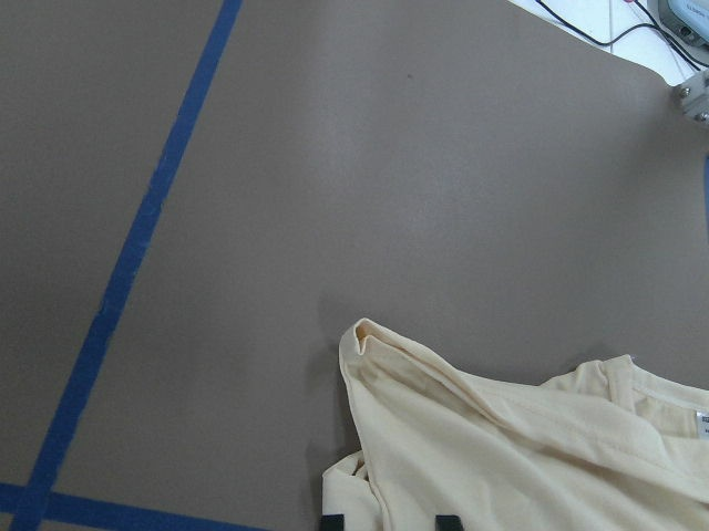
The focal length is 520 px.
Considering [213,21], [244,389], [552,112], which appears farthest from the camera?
[552,112]

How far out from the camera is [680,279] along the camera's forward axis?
1.252 feet

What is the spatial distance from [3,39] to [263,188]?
5.69 inches

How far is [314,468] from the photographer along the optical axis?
24.3 centimetres

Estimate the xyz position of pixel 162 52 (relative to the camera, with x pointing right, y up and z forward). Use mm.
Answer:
(-106, 119, 282)

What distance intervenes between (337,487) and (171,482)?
0.073 meters

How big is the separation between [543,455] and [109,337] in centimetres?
23.2

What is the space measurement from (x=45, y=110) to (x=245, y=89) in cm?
10.2

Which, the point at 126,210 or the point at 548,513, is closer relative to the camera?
the point at 126,210

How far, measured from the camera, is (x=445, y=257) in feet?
1.016

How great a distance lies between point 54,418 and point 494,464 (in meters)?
0.207

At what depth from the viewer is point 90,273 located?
0.767 feet

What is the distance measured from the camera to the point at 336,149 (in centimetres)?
30.4

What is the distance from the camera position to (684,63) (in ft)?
2.190

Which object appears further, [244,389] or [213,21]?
[213,21]

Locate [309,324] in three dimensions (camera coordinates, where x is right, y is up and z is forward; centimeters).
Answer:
(-2.3, -2.9, 26.5)

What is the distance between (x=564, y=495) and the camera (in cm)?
27.6

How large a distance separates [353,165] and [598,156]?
20.5cm

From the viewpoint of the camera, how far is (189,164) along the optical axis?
0.268 metres

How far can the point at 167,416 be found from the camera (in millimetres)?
227

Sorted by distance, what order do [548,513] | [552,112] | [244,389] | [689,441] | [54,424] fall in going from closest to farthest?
[54,424], [244,389], [548,513], [689,441], [552,112]

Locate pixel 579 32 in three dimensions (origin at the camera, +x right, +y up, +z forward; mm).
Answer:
(265, 278, 605)

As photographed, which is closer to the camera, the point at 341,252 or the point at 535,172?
the point at 341,252
